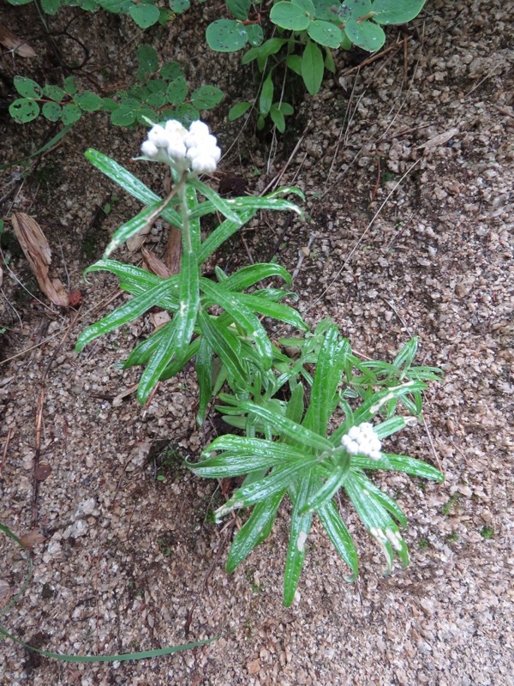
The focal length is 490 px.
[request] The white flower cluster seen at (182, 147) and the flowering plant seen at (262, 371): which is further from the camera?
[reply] I think the flowering plant.
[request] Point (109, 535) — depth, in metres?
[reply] It's roughly 0.347 m from the lens.
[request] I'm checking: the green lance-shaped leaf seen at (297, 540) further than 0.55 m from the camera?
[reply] No.
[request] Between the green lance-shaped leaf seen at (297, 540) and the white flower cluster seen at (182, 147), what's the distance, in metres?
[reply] Somewhere around 0.193 m.
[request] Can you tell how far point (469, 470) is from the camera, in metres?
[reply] Its depth is about 0.342 m.
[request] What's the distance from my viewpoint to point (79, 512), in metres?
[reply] Estimated at 0.357 m.
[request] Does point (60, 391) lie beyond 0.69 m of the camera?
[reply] No.
